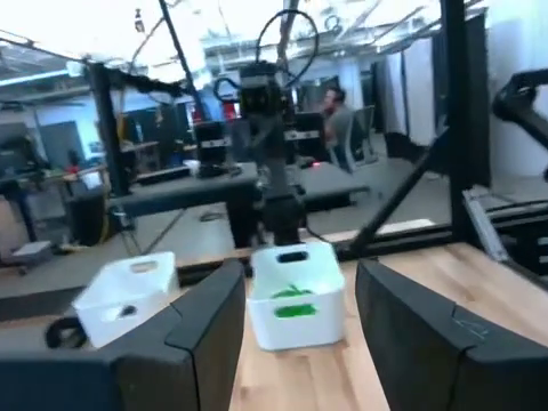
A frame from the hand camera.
Prompt: How far apart are the surface at (x=170, y=139) and the surface at (x=145, y=128) in real space, point to point?
[A] 0.2 m
[B] 0.3 m
Response: B

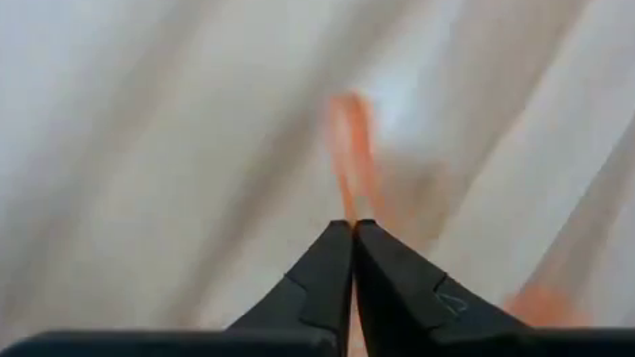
Prompt: How far apart are the surface at (x=25, y=333) and the surface at (x=322, y=288) in real space, point to point?
[A] 0.1 m
[B] 0.4 m
[C] 0.2 m
Response: C

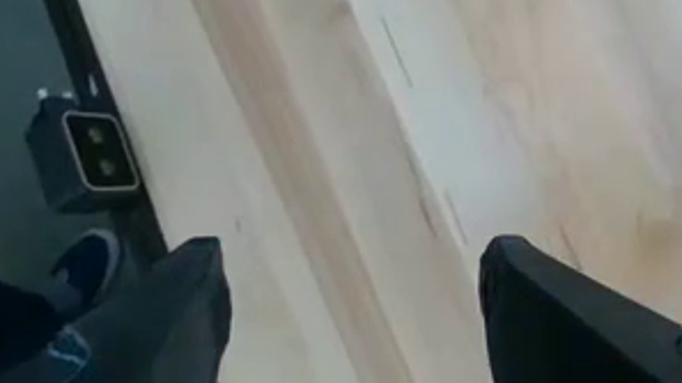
Prompt: How far apart are the surface at (x=269, y=221) and the surface at (x=673, y=381) in real space, point to point?
[A] 0.7 m
[B] 0.3 m
Response: B

